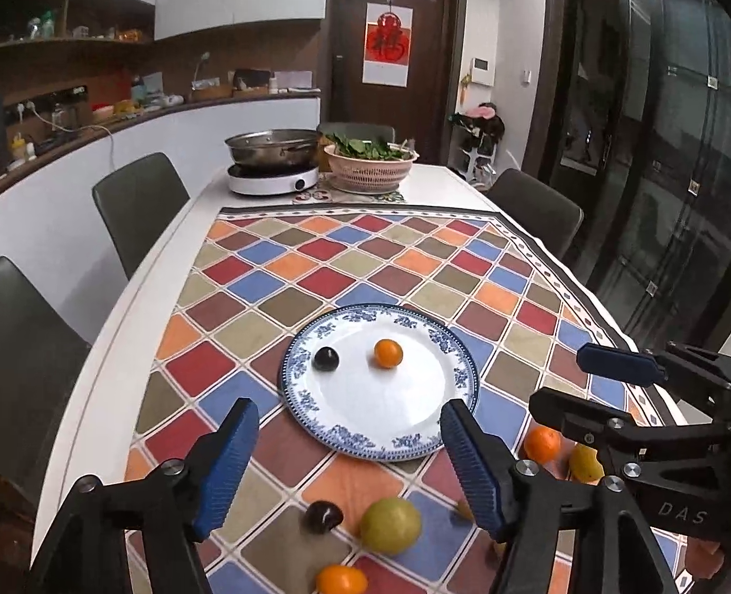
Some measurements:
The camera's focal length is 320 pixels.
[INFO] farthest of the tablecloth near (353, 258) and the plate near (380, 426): The tablecloth
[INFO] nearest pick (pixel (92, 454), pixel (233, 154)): Pixel (92, 454)
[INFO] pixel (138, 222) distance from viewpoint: 689 mm
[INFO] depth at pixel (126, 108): 1267 mm
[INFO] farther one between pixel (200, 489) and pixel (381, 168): Pixel (381, 168)
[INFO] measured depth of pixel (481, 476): 78 mm
